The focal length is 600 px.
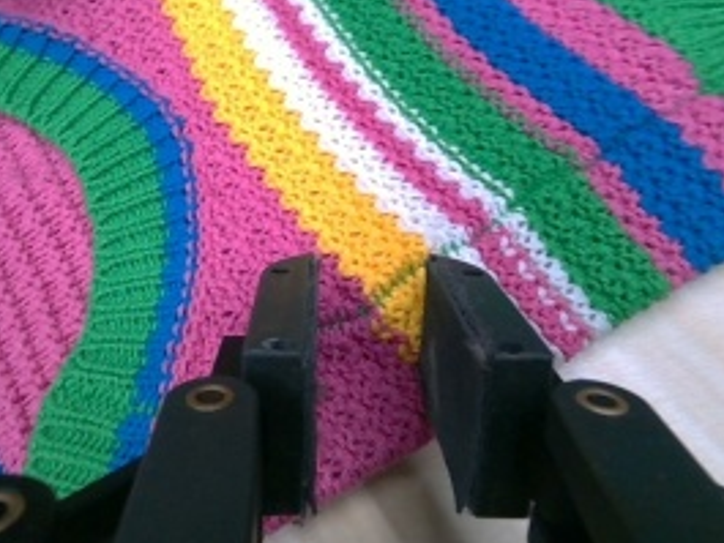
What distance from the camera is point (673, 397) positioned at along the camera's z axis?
11.5 centimetres

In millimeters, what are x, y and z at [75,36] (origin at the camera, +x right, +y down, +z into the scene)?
(-68, -56, 134)

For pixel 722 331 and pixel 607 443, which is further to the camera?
pixel 722 331

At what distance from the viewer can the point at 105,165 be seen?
11.7 centimetres

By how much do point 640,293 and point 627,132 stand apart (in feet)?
0.10

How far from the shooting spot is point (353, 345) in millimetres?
98

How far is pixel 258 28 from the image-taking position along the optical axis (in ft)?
0.44

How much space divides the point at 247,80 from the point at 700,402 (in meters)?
0.11

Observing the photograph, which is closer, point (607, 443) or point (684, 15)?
point (607, 443)

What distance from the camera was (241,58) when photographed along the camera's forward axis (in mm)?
130

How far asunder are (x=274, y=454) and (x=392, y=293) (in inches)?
1.45

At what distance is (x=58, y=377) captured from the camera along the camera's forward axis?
98 mm

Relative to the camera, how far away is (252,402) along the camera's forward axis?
6.6 cm

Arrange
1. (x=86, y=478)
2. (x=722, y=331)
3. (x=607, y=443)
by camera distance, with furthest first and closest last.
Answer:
(x=722, y=331) > (x=86, y=478) > (x=607, y=443)

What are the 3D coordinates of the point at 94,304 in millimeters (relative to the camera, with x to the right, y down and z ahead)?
(-49, 6, 104)

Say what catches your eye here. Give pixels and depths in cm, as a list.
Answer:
- sweater (280, 107): 12.2 cm

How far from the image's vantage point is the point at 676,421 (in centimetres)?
11.4

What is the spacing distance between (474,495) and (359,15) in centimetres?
10.3
